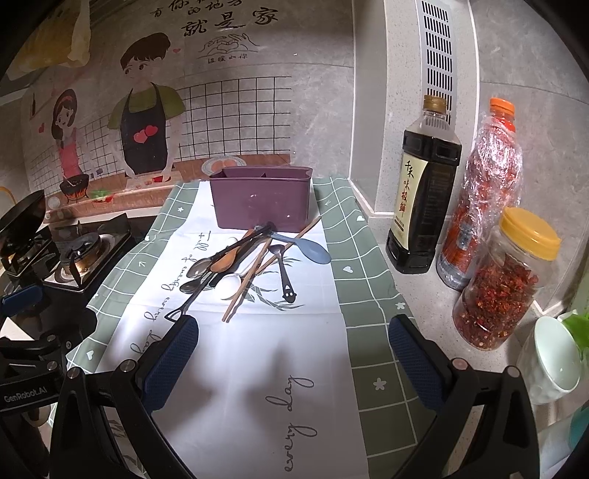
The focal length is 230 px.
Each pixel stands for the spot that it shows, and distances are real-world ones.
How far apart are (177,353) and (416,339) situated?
3.93 inches

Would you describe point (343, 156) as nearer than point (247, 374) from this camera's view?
No

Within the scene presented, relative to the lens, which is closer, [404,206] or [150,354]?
[150,354]

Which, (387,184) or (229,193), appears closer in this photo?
(387,184)

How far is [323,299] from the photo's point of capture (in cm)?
28.5

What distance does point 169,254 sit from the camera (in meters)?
0.362

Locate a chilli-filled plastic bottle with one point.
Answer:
[486, 192]

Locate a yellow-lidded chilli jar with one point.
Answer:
[504, 284]

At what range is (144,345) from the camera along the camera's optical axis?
8.32 inches

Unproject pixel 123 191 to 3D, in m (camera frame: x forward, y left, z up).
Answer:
(0.530, 0.517, 0.181)

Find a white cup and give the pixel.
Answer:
(552, 354)

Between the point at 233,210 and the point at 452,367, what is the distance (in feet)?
1.340

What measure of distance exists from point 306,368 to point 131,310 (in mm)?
247

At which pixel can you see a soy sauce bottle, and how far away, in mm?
(425, 192), 253 mm

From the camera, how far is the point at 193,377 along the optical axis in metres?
0.187

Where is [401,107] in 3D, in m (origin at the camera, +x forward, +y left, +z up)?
(0.272, -0.167, 0.222)

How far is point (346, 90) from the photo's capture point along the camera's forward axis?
413 mm

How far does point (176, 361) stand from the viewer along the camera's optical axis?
78mm

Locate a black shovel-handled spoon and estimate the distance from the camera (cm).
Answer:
[186,304], 26.8 cm

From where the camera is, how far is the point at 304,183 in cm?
37.0

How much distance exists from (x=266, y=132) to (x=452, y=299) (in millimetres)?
501

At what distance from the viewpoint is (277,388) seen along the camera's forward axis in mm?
186

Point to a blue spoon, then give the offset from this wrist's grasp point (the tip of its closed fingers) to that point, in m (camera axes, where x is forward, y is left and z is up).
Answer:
(313, 251), offset (0.246, -0.032, 0.035)
